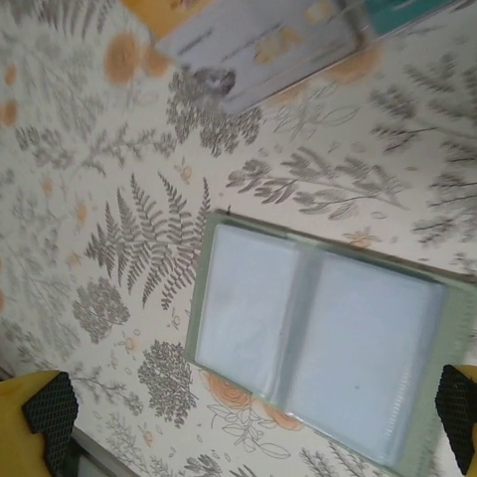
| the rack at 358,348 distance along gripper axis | 8.5 centimetres. |
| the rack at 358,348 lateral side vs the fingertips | Right. |
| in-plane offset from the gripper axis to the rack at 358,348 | 5.4 centimetres to the right and 6.2 centimetres down. |
